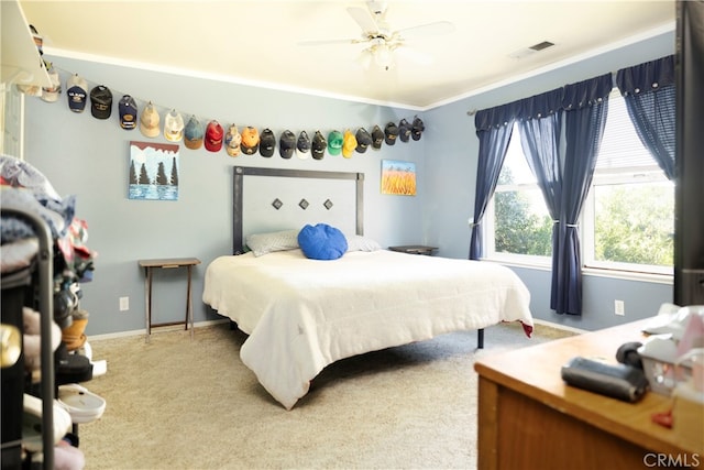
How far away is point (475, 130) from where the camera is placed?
15.1 ft

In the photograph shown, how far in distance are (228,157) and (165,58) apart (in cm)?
101

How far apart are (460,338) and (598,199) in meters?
1.72

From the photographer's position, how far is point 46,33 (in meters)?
3.15

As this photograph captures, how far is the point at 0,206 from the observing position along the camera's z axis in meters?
0.74

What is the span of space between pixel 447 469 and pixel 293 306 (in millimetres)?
1071

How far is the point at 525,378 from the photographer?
2.59 feet

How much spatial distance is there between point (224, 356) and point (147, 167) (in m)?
1.88

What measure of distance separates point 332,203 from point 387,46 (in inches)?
81.8

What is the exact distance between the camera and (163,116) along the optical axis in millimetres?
3848

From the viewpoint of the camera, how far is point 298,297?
7.49ft

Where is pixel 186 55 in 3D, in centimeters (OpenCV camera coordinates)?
(-144, -156, 358)

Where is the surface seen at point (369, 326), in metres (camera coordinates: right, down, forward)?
(0.10, 0.55, 2.50)

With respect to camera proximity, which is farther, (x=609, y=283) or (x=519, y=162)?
(x=519, y=162)

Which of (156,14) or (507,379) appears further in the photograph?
(156,14)

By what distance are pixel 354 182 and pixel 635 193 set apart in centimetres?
272

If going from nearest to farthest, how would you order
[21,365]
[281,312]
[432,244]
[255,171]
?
1. [21,365]
2. [281,312]
3. [255,171]
4. [432,244]

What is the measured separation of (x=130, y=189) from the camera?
371 centimetres

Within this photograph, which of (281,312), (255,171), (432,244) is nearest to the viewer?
(281,312)

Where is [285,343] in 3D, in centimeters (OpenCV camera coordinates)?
(-36, 59, 223)

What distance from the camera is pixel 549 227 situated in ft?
13.2

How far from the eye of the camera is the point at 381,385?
2.61 m

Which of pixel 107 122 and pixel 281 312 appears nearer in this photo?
pixel 281 312
